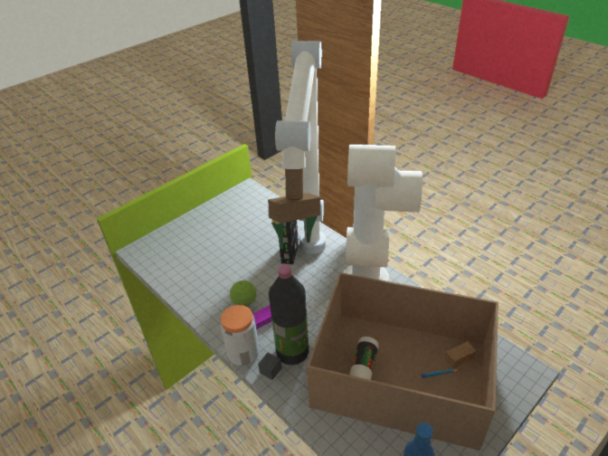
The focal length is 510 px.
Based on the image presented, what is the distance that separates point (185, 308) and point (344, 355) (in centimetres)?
48.8

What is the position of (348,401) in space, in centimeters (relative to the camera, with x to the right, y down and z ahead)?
(10.3, 39.8, 117.4)

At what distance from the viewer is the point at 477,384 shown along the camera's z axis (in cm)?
126.6

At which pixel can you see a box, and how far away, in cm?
(460,355), 129.6 cm

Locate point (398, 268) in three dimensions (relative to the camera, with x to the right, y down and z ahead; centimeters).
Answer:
(50.1, 21.6, 271.2)

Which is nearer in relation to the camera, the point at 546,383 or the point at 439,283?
the point at 546,383

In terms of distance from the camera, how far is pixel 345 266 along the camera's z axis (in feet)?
5.253

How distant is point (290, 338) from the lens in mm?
1266

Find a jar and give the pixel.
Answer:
(240, 335)

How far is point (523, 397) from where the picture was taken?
1.238 metres

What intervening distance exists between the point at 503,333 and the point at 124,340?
1772 mm

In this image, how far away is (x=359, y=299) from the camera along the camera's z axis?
1385 mm

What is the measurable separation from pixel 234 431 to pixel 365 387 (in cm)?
113.7

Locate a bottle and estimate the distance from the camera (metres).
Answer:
(365, 357), 1.279 metres

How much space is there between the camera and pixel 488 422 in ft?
3.497

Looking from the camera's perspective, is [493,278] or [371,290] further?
[493,278]

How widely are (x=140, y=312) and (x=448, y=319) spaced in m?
1.135

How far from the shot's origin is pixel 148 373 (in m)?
2.294

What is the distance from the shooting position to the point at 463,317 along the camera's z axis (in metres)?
1.311

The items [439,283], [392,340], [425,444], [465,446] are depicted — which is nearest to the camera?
[425,444]
